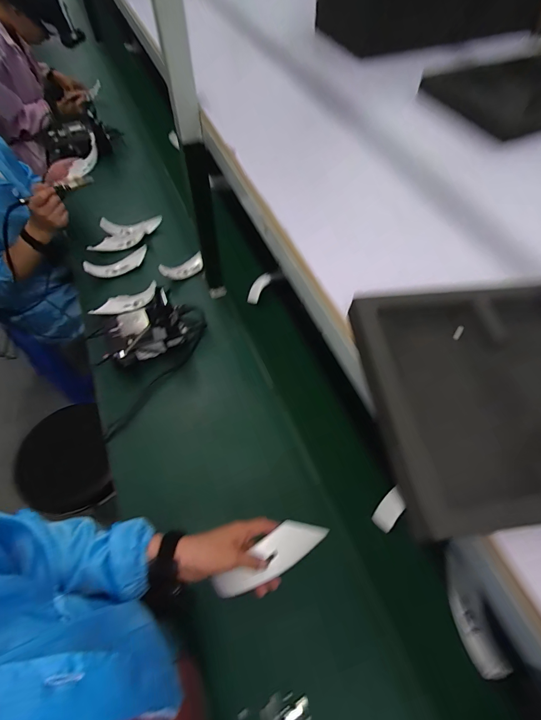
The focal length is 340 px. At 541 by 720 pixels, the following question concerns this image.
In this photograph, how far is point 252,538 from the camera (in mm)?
470

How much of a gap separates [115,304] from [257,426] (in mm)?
509

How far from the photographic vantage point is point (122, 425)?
0.766 m

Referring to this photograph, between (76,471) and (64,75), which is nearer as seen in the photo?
(76,471)

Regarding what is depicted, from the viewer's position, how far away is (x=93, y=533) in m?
0.406

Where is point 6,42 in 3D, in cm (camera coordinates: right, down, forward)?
(-96.0, -115.6, 122.1)

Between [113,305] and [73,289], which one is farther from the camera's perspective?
[73,289]

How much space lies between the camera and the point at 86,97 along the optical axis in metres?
1.504

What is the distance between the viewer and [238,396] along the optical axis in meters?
0.829

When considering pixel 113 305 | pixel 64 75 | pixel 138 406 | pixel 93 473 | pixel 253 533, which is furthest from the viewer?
pixel 64 75

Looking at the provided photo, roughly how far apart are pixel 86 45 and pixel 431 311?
1782 millimetres

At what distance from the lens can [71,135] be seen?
4.156 feet

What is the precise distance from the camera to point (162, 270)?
36.33 inches

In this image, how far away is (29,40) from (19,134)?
33.7 cm

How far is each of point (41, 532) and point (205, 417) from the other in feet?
1.529

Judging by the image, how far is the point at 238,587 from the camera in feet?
1.500

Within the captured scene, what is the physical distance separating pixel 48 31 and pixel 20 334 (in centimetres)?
113.3

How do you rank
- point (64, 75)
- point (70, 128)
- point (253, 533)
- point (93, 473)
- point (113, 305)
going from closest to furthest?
1. point (253, 533)
2. point (113, 305)
3. point (93, 473)
4. point (70, 128)
5. point (64, 75)

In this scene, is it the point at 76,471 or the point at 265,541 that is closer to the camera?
the point at 265,541

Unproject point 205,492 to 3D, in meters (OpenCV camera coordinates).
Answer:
(-0.159, 0.327, 0.824)

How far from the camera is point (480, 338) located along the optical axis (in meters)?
0.343

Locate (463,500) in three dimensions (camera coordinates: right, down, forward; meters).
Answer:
(0.137, 0.100, 0.238)

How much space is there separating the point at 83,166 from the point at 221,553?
104.2cm
